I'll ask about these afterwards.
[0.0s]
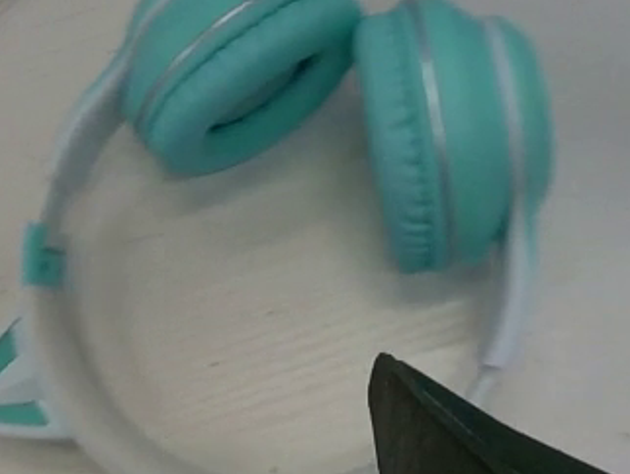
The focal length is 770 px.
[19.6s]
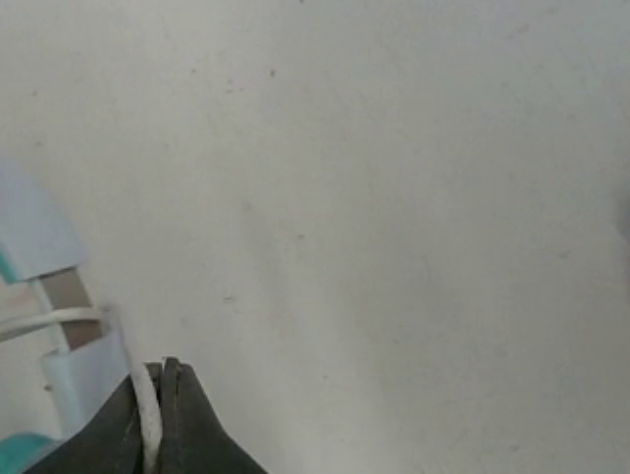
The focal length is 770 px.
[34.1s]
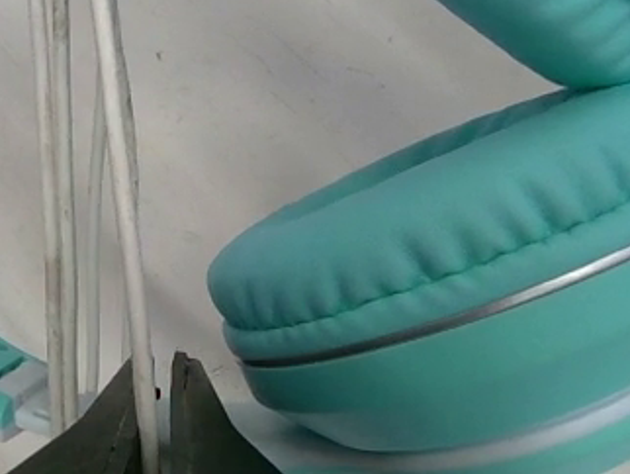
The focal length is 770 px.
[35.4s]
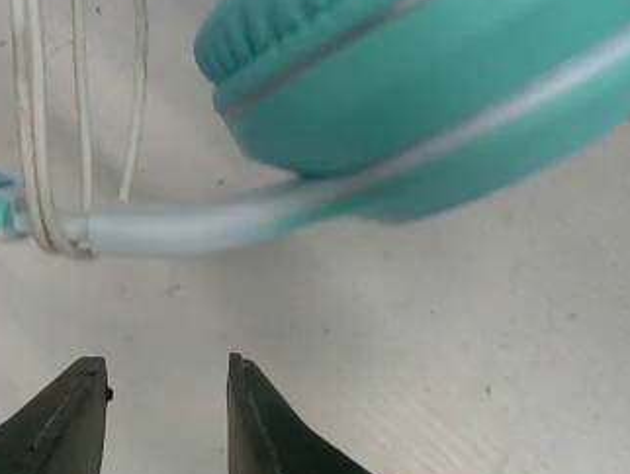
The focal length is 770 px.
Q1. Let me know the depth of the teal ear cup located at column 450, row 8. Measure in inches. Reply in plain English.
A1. In camera coordinates, the teal ear cup located at column 450, row 8 has a depth of 4.5 inches.

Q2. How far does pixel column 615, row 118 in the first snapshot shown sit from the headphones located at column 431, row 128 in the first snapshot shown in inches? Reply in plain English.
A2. The direct distance between the headphones located at column 431, row 128 in the first snapshot shown and pixel column 615, row 118 in the first snapshot shown works out to 4.5 inches.

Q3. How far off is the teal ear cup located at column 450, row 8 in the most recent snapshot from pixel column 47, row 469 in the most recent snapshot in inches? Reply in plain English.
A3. The vector from pixel column 47, row 469 in the most recent snapshot to the teal ear cup located at column 450, row 8 in the most recent snapshot has a length of 3.3 inches.

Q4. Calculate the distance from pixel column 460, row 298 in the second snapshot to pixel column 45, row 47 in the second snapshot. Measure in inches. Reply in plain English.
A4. distance from pixel column 460, row 298 in the second snapshot to pixel column 45, row 47 in the second snapshot is roughly 10.7 inches

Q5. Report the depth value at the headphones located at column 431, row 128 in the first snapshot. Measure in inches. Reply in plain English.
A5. From the lens, the headphones located at column 431, row 128 in the first snapshot is about 9.1 inches away.

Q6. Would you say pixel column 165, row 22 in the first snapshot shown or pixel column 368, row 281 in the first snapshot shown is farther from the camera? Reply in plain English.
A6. Given pixel column 165, row 22 in the first snapshot shown and pixel column 368, row 281 in the first snapshot shown, the farther one from the lens is pixel column 368, row 281 in the first snapshot shown.

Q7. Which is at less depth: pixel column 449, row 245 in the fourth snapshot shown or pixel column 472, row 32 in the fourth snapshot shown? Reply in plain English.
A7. Between pixel column 449, row 245 in the fourth snapshot shown and pixel column 472, row 32 in the fourth snapshot shown, the one more in the foreground is pixel column 472, row 32 in the fourth snapshot shown.

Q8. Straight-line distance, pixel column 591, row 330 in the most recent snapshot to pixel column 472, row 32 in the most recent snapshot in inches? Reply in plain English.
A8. As the crow flies, pixel column 591, row 330 in the most recent snapshot to pixel column 472, row 32 in the most recent snapshot is 7.2 inches.

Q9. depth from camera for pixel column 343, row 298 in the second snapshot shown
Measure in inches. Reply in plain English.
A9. The photo places pixel column 343, row 298 in the second snapshot shown at a depth of 14.1 inches.

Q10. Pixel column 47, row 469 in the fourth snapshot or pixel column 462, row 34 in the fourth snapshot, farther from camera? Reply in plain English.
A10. Comparing how far pixel column 47, row 469 in the fourth snapshot and pixel column 462, row 34 in the fourth snapshot are from the camera, the farther is pixel column 462, row 34 in the fourth snapshot.

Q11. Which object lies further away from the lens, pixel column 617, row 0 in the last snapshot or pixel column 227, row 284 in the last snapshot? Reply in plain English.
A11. Between pixel column 617, row 0 in the last snapshot and pixel column 227, row 284 in the last snapshot, the more distant from the lens is pixel column 227, row 284 in the last snapshot.

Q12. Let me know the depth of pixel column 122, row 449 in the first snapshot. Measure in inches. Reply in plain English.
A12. The distance from the camera to pixel column 122, row 449 in the first snapshot is 10.2 inches.

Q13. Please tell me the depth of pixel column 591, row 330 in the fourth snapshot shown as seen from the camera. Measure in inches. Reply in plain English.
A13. The camera depth at pixel column 591, row 330 in the fourth snapshot shown is 10.8 inches.

